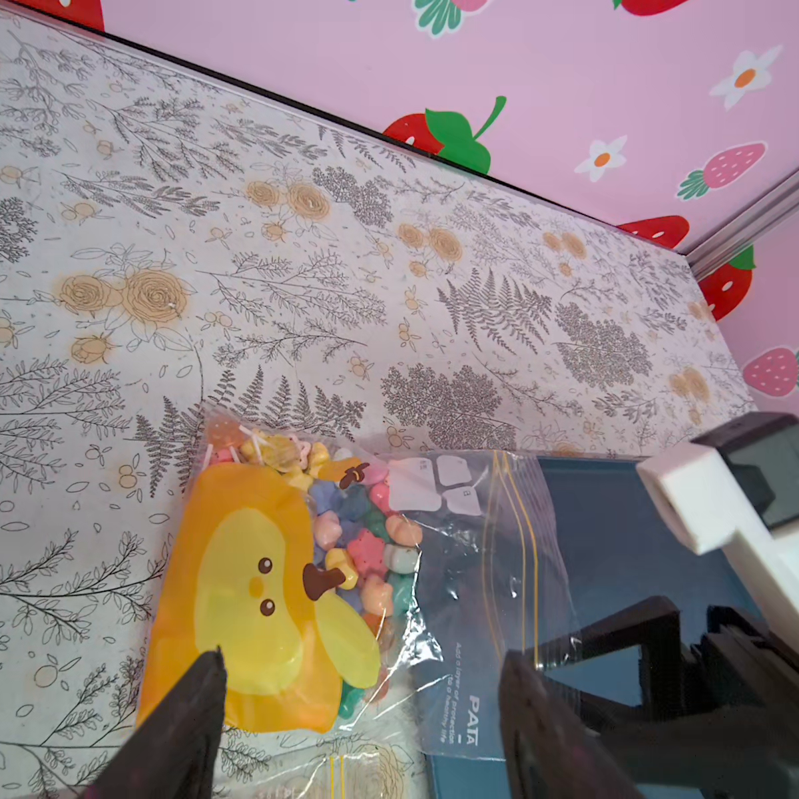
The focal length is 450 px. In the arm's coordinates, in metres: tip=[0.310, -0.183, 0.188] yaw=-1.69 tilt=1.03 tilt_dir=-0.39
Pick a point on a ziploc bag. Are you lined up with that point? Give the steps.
Ziploc bag: at (362, 572)
Where the gripper would land, going straight down: (253, 672)
Error right in the picture ≈ 0.049 m
Error up in the picture ≈ 0.042 m
Picture right, in the arm's axes = (cos(yaw), sin(yaw)) = (cos(-1.69), sin(-1.69)) = (-0.119, -0.993)
Picture up, in the arm's axes = (-sin(yaw), cos(yaw)) = (0.993, -0.119)
Move = error right * picture right + error up * picture up = 0.049 * (-0.119, -0.993) + 0.042 * (0.993, -0.119) = (0.036, -0.054) m
Target = tip + move = (0.310, -0.183) + (0.036, -0.054) = (0.346, -0.237) m
Length of the move = sqrt(0.036^2 + (-0.054)^2) = 0.065 m
Lined up (within 0.02 m)? 0.065 >= 0.02, so no
